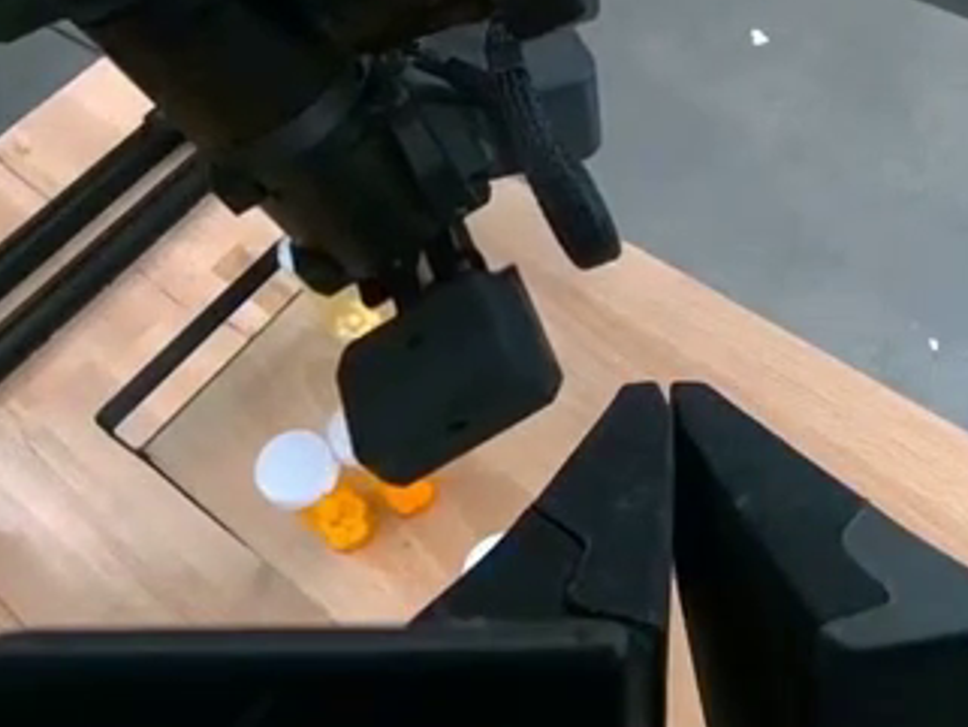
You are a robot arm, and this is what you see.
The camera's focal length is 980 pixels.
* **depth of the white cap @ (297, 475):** 327 mm
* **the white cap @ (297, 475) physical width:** 26 mm
